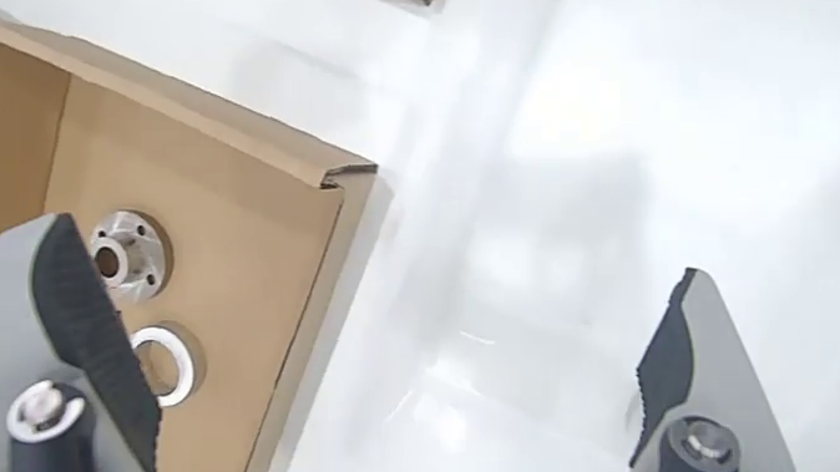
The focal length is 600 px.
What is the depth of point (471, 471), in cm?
31.6
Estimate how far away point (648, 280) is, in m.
0.274
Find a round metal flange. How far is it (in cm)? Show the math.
Location: (126, 242)
Opposite edges: (111, 214), (152, 296)
Apparent size = √((152 − 111)² + (296 − 214)²) = 92 px
Actual size ≈ 5.5 cm
Depth = focal length × actual size ÷ apparent size = 600 × 5.5 ÷ 92 = 35.9 cm
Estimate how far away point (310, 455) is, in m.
0.346
